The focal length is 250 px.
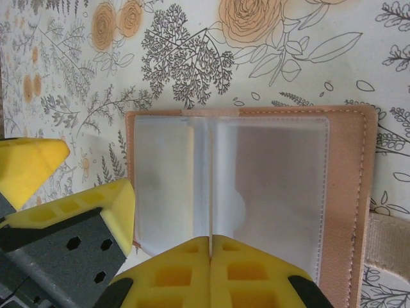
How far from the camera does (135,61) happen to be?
18.9cm

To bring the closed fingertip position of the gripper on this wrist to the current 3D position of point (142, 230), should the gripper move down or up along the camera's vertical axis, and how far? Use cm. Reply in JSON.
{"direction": "down", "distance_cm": 2.2}

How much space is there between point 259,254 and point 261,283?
14 mm

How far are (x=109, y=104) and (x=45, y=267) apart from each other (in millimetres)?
147

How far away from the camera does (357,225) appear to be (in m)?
0.101

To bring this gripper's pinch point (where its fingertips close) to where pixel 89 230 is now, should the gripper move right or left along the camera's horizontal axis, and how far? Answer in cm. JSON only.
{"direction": "left", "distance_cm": 5.4}

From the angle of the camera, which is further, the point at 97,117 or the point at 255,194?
the point at 97,117

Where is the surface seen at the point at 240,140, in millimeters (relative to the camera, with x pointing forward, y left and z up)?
(133, -18, 7)

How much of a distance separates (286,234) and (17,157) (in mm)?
197

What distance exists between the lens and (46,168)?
0.671 ft

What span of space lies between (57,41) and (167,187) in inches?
9.14

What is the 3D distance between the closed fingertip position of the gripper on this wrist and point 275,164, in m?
0.052

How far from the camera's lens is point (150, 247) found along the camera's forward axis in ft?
0.606

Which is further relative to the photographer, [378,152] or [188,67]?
[188,67]

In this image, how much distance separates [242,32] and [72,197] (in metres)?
0.121

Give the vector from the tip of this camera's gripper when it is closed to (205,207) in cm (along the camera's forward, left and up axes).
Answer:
(5.7, 0.2, 0.4)

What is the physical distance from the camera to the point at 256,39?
125 mm

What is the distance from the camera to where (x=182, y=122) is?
0.486 ft

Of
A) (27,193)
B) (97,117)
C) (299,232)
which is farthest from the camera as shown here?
(97,117)

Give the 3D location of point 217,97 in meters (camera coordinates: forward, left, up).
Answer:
(0.142, -0.006, 0.032)

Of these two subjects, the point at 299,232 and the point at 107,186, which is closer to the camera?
the point at 299,232

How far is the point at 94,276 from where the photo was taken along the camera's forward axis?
0.120 meters

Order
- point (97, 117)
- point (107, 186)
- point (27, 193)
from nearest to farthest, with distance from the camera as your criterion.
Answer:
point (107, 186) < point (27, 193) < point (97, 117)

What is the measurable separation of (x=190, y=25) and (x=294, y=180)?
10.9cm

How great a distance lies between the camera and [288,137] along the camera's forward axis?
0.115 meters

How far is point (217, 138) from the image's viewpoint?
142mm

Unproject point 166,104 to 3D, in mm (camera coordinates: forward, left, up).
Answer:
(170, 27, 33)
